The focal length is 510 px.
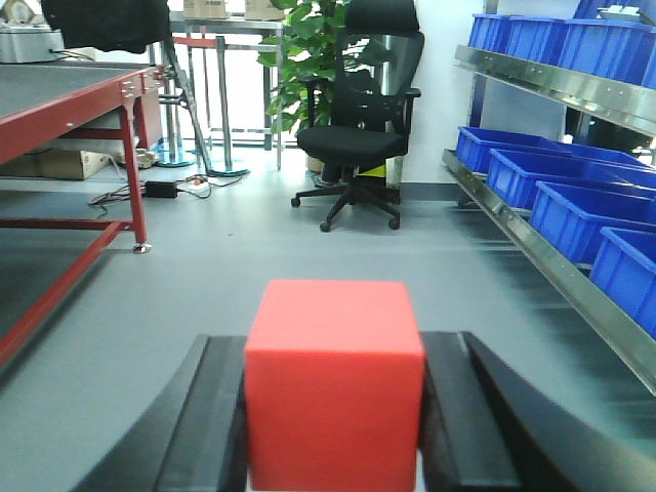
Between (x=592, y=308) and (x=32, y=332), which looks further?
(x=32, y=332)

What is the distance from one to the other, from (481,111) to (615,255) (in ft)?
5.153

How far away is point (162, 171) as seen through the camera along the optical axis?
3.450 m

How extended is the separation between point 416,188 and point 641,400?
1743mm

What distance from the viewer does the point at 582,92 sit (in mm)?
1497

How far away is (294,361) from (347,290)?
2.3 cm

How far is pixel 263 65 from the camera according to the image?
11.474 ft

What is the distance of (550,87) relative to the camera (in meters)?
1.685

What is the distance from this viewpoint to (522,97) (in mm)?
2816

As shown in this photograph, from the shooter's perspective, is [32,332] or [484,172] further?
[484,172]

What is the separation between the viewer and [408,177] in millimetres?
3027

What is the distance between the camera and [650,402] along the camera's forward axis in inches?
59.41

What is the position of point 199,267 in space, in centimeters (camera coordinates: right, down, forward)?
(-56.0, 18.1, 222.4)

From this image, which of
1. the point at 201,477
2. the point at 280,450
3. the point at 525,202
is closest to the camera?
the point at 201,477

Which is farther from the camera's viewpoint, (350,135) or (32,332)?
(350,135)

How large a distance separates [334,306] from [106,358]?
1.749 metres

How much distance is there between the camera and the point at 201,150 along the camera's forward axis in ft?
10.601

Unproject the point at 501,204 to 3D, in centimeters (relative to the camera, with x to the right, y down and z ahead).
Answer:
(69.6, -8.5, 202.2)

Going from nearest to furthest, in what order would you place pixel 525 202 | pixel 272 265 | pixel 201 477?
1. pixel 201 477
2. pixel 525 202
3. pixel 272 265

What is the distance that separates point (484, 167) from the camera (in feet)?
7.905

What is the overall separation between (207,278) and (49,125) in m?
0.859

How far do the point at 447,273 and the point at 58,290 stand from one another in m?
1.524

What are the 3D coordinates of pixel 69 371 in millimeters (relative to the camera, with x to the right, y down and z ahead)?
(-799, 454, 1581)
